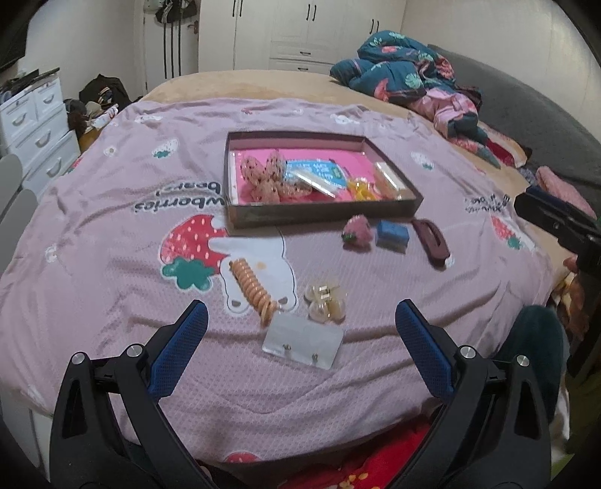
Query: To pick up the pink fuzzy clip @ <357, 233>, how wide is it across?
A: 3.7 cm
B: 6.5 cm
Result: A
Query: i need the depth for the tray
A: 25.8 cm
B: 47.4 cm
Result: B
